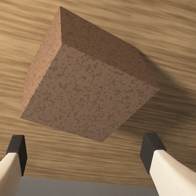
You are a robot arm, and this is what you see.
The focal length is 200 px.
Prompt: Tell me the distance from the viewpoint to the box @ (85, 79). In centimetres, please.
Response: 15.5 cm from the camera.

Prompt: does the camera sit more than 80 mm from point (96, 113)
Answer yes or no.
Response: yes

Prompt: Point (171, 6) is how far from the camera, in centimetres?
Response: I'd estimate 20.1 cm.

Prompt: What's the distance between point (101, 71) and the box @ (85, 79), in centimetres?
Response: That's roughly 1.4 cm.

